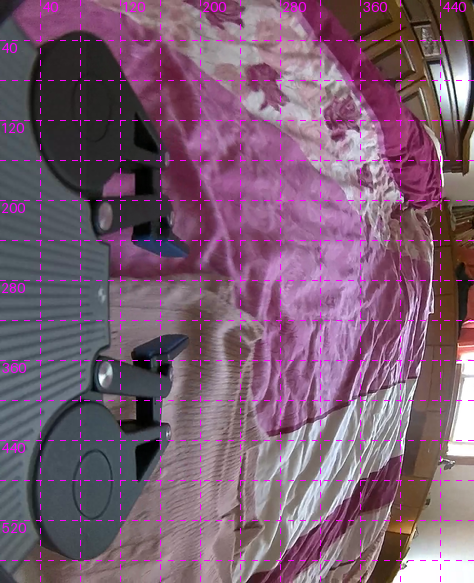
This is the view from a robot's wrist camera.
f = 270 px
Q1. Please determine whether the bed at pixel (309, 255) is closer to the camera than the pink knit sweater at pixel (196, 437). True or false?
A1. False

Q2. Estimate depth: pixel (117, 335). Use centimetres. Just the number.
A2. 17.4

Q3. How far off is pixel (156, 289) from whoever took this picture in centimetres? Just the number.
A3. 19.9

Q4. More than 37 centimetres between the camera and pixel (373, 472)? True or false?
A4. True

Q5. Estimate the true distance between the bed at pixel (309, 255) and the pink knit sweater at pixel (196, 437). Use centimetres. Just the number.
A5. 28.1

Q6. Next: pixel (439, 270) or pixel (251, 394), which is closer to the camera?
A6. pixel (251, 394)

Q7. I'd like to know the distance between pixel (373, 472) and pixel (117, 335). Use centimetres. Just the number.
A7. 85.1

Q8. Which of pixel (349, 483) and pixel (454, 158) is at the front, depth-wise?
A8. pixel (349, 483)

